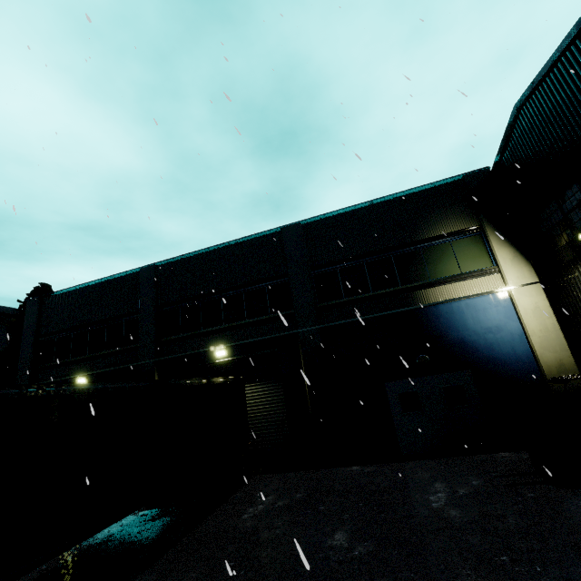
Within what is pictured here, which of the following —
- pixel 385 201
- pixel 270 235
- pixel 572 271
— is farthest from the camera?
pixel 270 235

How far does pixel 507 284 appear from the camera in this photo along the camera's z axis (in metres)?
10.5

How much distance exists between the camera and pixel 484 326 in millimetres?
10562

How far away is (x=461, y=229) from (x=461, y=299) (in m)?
2.94

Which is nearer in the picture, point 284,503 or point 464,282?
point 284,503

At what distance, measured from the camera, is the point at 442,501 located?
6672 millimetres

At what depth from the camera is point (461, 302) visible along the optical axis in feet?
36.0

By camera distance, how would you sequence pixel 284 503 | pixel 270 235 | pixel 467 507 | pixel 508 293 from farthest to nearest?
1. pixel 270 235
2. pixel 508 293
3. pixel 284 503
4. pixel 467 507

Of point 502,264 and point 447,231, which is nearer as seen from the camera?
point 502,264

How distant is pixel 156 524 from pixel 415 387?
920 centimetres

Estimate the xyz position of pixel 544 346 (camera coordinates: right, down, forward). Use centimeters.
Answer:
(851, 187, 974)

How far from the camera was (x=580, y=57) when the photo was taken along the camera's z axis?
7078mm

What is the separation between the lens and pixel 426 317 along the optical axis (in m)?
11.2

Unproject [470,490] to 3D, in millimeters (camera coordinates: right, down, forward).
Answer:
(4337, 4818, 6992)

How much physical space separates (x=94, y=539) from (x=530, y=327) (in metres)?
14.6

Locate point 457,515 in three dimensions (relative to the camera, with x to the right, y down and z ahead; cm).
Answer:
(344, 463, 599)

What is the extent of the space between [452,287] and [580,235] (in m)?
3.87

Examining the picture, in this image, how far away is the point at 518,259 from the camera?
10.6 m

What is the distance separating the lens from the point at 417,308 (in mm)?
11211

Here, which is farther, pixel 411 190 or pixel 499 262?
pixel 411 190

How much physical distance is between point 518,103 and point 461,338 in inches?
313

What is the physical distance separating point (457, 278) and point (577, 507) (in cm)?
736

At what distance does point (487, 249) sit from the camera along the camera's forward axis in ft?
37.1
